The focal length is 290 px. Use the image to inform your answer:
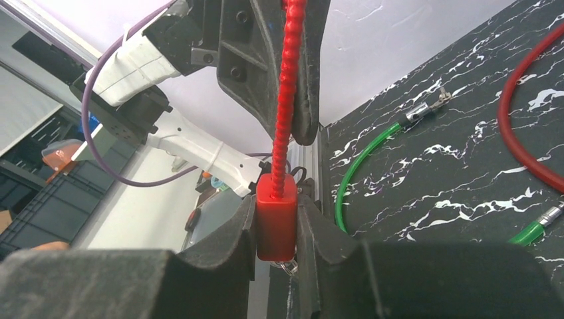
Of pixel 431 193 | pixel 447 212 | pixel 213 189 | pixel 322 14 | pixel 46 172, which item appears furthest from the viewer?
pixel 46 172

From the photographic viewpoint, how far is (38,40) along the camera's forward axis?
70.3cm

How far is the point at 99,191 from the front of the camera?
217.3 centimetres

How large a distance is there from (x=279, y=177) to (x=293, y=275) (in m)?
0.438

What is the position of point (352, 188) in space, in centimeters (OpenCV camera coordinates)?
(13.3, 4.9, 55.0)

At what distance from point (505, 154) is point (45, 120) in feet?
10.587

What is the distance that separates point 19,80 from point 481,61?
3.379 m

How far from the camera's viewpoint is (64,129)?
8.548 feet

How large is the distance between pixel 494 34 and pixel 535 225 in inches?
15.28

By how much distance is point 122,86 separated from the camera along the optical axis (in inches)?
14.72

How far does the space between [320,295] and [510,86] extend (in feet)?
1.652

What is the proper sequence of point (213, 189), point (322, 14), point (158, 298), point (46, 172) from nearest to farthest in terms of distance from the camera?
point (158, 298) < point (322, 14) < point (213, 189) < point (46, 172)

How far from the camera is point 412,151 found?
1.622 feet

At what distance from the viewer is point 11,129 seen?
92.04 inches

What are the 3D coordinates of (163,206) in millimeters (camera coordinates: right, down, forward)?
(-739, 273, 1791)

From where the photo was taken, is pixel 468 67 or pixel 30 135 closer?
pixel 468 67

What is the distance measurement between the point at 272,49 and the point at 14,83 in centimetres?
335.8

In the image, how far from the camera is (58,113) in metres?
2.622

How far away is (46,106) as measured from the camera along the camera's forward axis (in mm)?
2556

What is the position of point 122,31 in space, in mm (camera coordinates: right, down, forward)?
(-387, -316, 688)

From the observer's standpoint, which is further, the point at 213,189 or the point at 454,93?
the point at 213,189

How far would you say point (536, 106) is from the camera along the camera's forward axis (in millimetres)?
384
